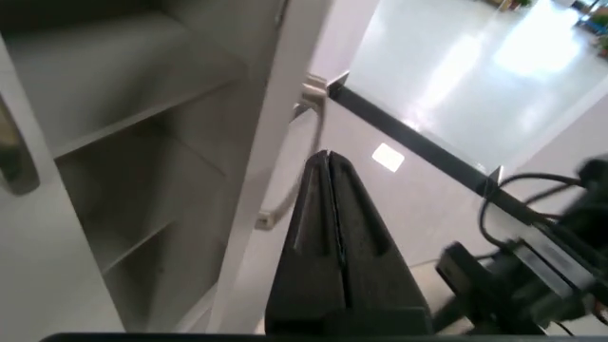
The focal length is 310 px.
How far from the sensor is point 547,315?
0.230 m

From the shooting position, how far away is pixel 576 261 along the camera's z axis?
8.46 inches

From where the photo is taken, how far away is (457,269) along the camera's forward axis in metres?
0.263

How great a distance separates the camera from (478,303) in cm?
24.7

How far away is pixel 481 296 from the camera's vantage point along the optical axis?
245mm

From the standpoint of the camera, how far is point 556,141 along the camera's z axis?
110.7 centimetres

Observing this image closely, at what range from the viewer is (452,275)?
26.8cm

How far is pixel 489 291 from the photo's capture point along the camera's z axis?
24.3cm

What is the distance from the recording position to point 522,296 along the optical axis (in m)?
0.235
